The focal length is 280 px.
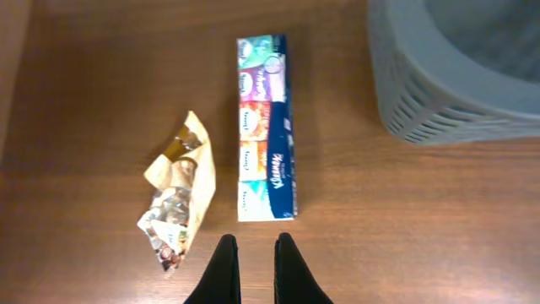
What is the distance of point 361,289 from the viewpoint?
364 millimetres

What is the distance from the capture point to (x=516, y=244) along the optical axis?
0.338 metres

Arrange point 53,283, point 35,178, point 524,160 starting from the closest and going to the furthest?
point 524,160 < point 53,283 < point 35,178

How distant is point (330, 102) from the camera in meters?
0.422

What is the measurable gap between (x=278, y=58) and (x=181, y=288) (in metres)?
0.370

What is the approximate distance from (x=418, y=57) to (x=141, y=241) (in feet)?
1.504

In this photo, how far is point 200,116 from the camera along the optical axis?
464mm

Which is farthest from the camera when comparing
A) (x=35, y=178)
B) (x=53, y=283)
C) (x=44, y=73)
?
(x=44, y=73)

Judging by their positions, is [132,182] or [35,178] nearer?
[132,182]

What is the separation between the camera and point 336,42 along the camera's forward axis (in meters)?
0.440

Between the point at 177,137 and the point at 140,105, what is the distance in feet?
0.399

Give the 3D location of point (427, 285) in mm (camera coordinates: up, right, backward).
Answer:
(-171, 202, -349)

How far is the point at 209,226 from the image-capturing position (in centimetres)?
42.3

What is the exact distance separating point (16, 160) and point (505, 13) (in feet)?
2.798

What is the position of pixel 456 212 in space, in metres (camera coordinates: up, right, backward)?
(-0.079, 0.246, -0.358)

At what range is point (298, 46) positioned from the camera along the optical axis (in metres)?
0.452

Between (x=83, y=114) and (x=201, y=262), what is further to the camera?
(x=83, y=114)

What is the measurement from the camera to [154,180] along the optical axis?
422 millimetres

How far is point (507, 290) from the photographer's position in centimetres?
33.1

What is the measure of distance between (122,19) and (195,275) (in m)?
0.504

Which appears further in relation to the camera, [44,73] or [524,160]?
[44,73]

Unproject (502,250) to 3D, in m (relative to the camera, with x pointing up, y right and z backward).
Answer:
(-0.122, 0.291, -0.340)

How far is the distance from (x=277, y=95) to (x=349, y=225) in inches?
8.11
